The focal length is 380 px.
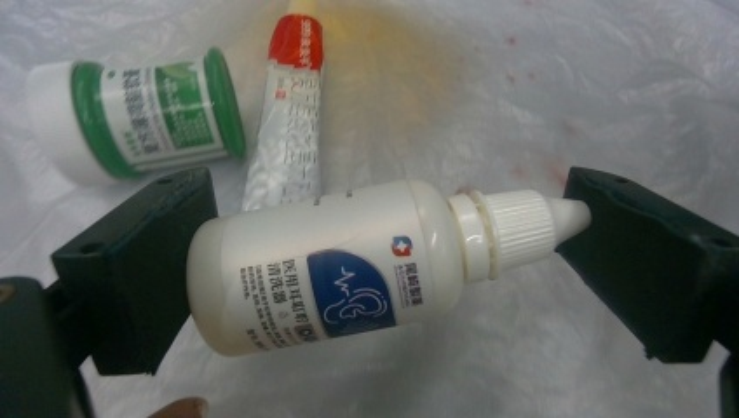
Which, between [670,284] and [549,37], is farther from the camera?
[549,37]

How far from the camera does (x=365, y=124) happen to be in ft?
0.528

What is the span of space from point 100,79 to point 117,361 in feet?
0.306

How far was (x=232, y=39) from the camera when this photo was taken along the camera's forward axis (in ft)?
0.576

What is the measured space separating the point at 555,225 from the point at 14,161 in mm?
178

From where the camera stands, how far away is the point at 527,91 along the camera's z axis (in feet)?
0.588

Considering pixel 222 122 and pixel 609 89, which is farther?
pixel 609 89

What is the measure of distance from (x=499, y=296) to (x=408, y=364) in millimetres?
40

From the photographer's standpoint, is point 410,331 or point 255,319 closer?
point 255,319

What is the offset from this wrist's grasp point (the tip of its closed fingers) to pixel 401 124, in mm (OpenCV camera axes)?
(9, -32, 55)

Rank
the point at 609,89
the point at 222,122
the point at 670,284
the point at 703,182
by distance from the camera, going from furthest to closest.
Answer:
the point at 609,89 > the point at 703,182 > the point at 222,122 > the point at 670,284

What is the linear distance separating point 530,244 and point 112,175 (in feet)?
0.420

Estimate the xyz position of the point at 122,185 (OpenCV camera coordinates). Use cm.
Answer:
(-8.9, -0.9, 13.6)

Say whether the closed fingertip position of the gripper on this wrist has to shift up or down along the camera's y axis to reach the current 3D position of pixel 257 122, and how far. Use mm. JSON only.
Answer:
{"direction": "up", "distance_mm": 31}

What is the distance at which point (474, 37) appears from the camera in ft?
0.634

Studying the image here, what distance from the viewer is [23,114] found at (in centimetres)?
14.6

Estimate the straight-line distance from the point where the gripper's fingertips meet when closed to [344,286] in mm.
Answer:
46

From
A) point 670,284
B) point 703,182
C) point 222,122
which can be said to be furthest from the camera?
point 703,182

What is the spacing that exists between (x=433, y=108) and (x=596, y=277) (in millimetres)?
111

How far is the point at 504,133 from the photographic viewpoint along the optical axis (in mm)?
166

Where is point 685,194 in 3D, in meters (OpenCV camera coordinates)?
(0.135, -0.007, 0.160)

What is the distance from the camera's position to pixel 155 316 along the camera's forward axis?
0.063 metres

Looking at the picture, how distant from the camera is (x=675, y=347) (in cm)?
6.1

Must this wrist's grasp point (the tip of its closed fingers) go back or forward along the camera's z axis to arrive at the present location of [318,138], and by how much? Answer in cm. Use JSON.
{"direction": "forward", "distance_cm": 3.6}

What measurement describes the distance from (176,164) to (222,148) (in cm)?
1.7

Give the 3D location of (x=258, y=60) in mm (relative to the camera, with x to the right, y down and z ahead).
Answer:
(-50, -68, 171)

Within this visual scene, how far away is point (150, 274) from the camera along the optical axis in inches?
2.45
